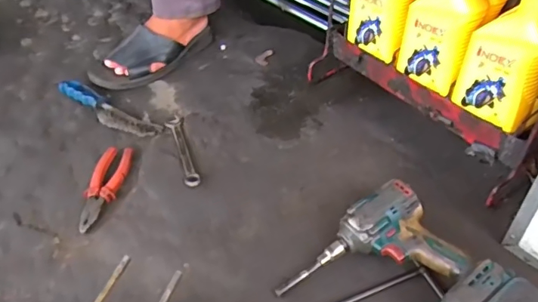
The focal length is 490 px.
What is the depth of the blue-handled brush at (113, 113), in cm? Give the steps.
Edge pixels: (57, 84), (156, 135)
Physical size parallel to the image plane ≈ 20.9 cm
Size in pixels = √((156 - 57)² + (135 - 84)²) = 111 px
Depth = focal length · physical size / size in pixels = 490 · 20.9 / 111 = 92.3 cm
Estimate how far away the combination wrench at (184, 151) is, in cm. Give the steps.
Edge pixels: (174, 115), (195, 187)
Physical size parallel to the image plane ≈ 12.9 cm
Size in pixels = √((195 - 174)² + (187 - 115)²) = 75 px
Depth = focal length · physical size / size in pixels = 490 · 12.9 / 75 = 84.3 cm
